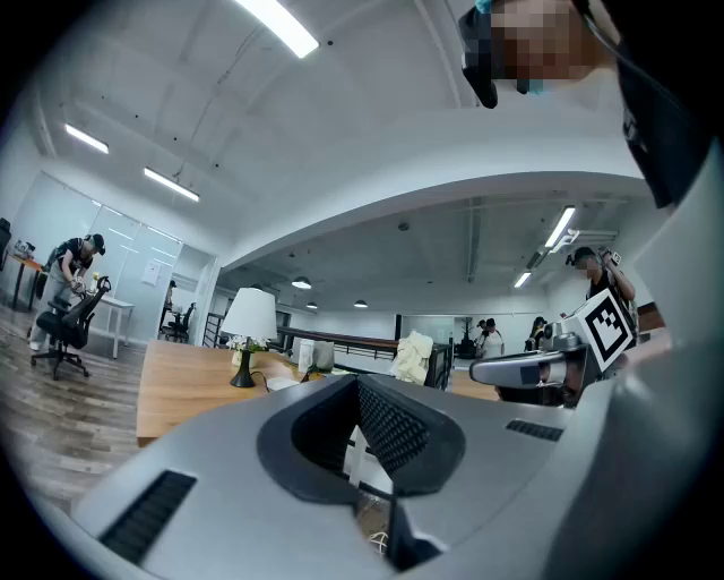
Operator: Which has the lower depth value, point 300,255 or point 442,231?
A: point 300,255
B: point 442,231
Robot: B: point 442,231
Operator: Which has the larger distance to the camera, point 286,355 or point 510,305?
A: point 286,355
B: point 510,305
Robot: B: point 510,305
Operator: Now find how far point 300,255 is from point 510,305.
A: 6.9 m
B: 3.9 m
C: 12.2 m
D: 2.2 m
Robot: A: 6.9 m
Operator: Find the distance between point 442,231 and point 420,273.
A: 2.0 m
B: 1.4 m
C: 2.7 m
Robot: A: 2.0 m
